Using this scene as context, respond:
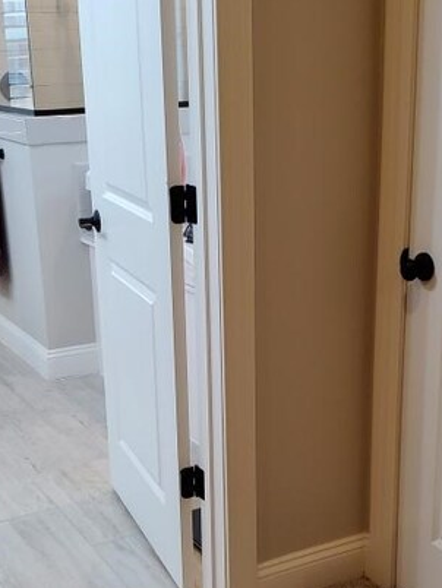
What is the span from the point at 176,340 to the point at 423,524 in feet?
2.44

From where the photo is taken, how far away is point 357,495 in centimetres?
239

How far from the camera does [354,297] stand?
7.43ft

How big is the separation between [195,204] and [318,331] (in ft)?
1.38

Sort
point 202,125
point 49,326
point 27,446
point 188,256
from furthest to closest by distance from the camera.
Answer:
point 49,326, point 27,446, point 188,256, point 202,125

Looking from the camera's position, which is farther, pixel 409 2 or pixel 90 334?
pixel 90 334

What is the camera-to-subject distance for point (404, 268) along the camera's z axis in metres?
2.14

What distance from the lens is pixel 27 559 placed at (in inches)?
104

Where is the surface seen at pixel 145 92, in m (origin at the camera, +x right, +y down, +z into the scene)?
(-0.17, -0.46, 2.22)

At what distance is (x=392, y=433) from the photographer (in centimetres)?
228

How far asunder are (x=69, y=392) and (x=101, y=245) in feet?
4.56

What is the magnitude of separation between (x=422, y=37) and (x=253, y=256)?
579 millimetres

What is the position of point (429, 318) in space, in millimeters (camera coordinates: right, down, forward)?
(471, 56, 2127)

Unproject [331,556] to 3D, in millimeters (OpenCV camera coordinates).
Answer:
(287, 680, 2381)

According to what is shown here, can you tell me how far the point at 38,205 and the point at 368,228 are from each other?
210cm

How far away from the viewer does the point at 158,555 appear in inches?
101

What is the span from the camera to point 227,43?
197 centimetres

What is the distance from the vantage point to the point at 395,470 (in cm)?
229

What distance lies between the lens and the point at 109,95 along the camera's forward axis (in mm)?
2507

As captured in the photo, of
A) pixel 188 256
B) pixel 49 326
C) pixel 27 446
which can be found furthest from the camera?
pixel 49 326

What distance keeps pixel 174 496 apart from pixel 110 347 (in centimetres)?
60

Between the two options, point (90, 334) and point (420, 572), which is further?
point (90, 334)

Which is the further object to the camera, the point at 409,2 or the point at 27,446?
the point at 27,446
